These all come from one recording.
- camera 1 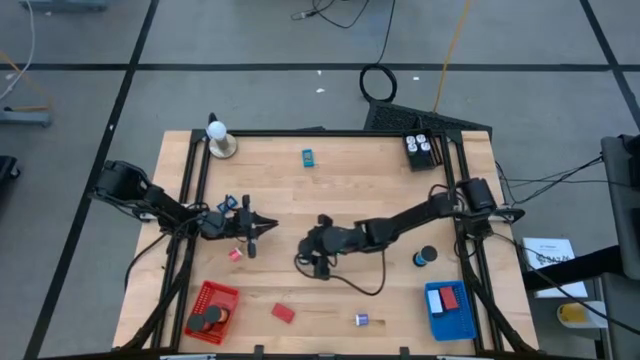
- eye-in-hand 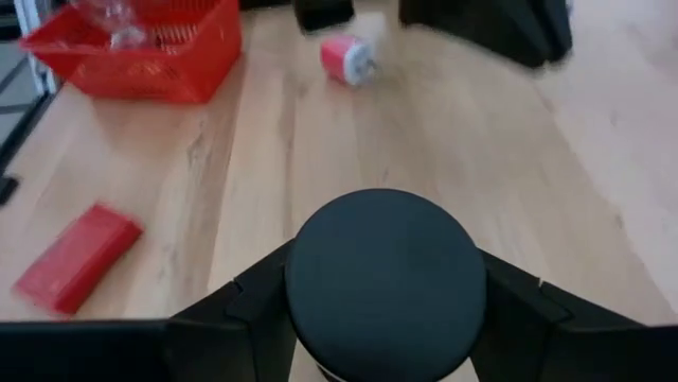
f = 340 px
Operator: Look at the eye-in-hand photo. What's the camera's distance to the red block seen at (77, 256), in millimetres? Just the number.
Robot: 193
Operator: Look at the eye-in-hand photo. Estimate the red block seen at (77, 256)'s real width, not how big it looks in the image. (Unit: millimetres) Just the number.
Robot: 35
